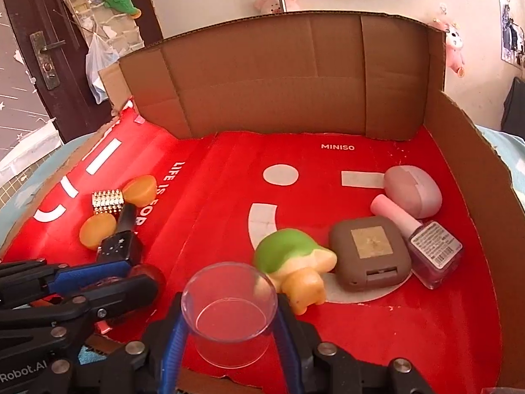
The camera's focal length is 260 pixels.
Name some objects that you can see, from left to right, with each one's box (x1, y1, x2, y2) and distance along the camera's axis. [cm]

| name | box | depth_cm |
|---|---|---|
| orange round object | [79, 213, 117, 251] | 20.5 |
| gold beaded hair clip | [92, 189, 124, 214] | 22.2 |
| orange round object | [121, 175, 157, 208] | 23.2 |
| green turtle toy | [253, 229, 337, 315] | 12.3 |
| brown earbud case | [329, 216, 412, 291] | 13.3 |
| nail polish bottle | [370, 194, 463, 289] | 11.7 |

